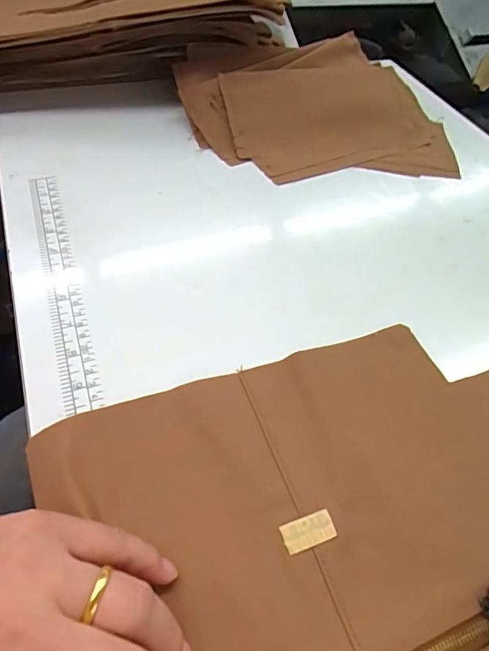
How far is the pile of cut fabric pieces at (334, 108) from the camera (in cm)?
47.5
